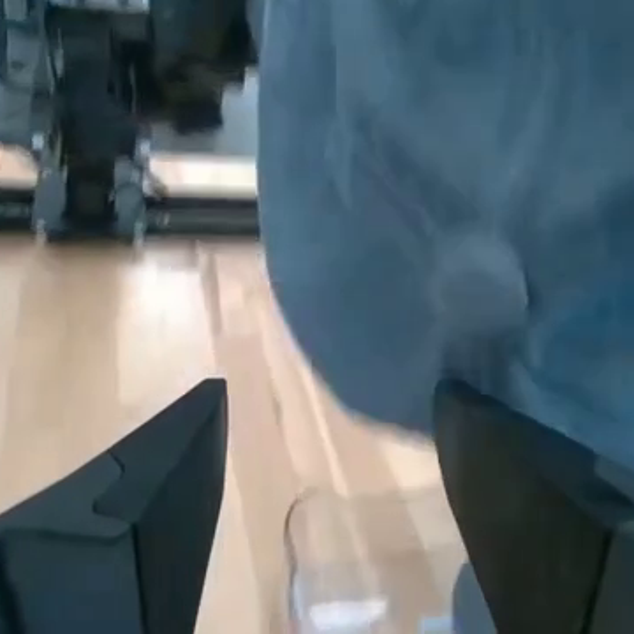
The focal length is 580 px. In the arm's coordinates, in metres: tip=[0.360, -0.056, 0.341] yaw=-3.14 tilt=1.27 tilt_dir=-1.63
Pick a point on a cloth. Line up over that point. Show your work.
Cloth: pixel (552, 166)
Spot straight below the gripper: below the image
Offset right in the image ≈ 0.023 m
Offset up in the image ≈ 0.011 m
Image right, in the arm's axes = (cos(yaw), sin(yaw)) = (cos(-3.14), sin(-3.14)) = (-1.000, -0.002)
Image up, in the arm's axes = (-sin(yaw), cos(yaw)) = (0.002, -1.000)
Move = offset right × image right + offset up × image up = 0.023 × (-1.000, -0.002) + 0.011 × (0.002, -1.000) = (-0.023, -0.011) m
Target = tip + move = (0.360, -0.056) + (-0.023, -0.011) = (0.337, -0.067) m
Length of the move = √((-0.023)² + (-0.011)²) = 0.025 m
Lined up to begin with (within 0.02 m)? 0.025 ≥ 0.02, so no
